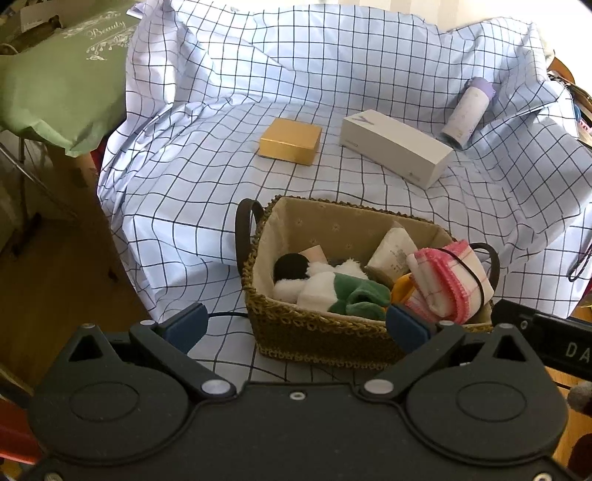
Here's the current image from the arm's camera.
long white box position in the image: (396,148)
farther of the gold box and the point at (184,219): the gold box
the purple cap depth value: 440 mm
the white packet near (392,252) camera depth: 305 mm
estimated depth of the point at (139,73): 359 mm
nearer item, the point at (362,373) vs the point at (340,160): the point at (362,373)
